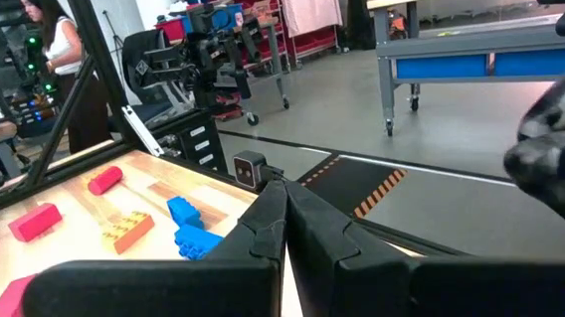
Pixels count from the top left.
How much should the end effector move right or left, up or down, and forward or back to get to the red block at x=41, y=219? Answer in a sentence.
The red block at x=41, y=219 is 0.286 m left, 0.182 m down and 0.258 m forward.
How much should the claw move across and up or down to aim at the blue brick at x=195, y=241? Answer in a sentence.
Jog 0.065 m left and 0.138 m down.
Robot, how far forward along the gripper's axis is the blue brick at x=195, y=241 from your fingertips? Tell me briefly.
0.157 m along the approach axis.
